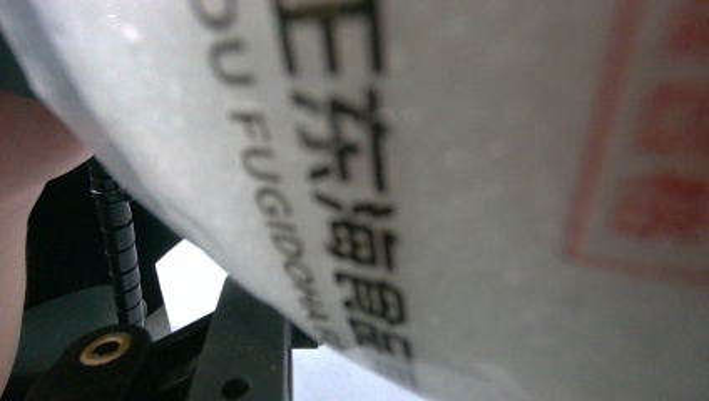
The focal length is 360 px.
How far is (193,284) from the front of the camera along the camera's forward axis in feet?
1.097
